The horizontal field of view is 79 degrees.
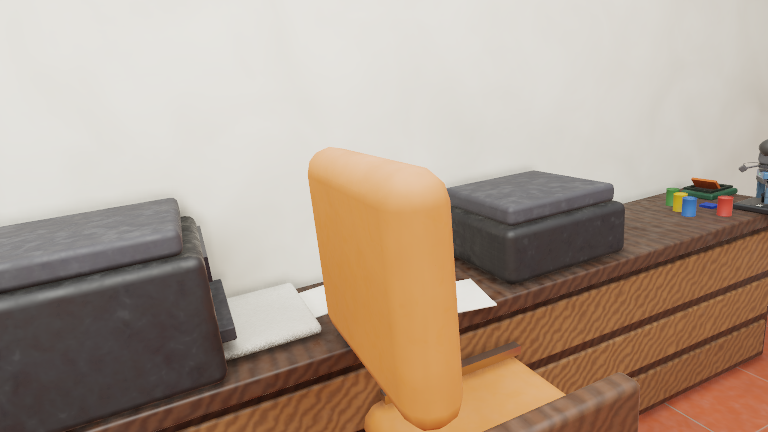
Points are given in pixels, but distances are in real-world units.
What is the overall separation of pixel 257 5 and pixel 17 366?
1181mm

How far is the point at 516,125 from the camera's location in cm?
201.7

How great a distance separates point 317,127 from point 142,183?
596mm

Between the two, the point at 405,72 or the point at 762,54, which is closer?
the point at 405,72

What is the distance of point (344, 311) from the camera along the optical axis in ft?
3.939

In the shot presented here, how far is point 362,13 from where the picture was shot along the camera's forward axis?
1653mm

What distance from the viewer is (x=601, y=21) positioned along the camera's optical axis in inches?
82.23

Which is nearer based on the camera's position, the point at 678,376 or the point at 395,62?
the point at 395,62

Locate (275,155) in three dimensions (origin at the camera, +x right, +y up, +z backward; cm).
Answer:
(-37.6, 21.0, -163.1)

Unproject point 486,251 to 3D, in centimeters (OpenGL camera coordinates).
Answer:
(36.1, -12.5, -165.6)

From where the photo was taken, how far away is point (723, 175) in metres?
2.665

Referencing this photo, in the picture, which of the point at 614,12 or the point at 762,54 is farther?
the point at 762,54

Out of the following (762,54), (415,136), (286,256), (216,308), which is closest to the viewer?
(216,308)

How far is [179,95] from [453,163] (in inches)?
41.09

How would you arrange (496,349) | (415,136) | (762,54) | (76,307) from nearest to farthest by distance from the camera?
(76,307) → (496,349) → (415,136) → (762,54)

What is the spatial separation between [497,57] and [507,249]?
839 millimetres

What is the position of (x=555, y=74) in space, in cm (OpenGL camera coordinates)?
(74.6, 61.5, -204.6)

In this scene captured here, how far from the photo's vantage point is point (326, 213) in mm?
1170

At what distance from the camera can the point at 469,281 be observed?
1.651 meters

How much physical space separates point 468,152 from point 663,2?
1.247 metres

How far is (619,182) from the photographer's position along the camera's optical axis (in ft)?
7.676

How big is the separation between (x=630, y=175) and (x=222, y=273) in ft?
6.499

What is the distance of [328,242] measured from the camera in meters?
1.210
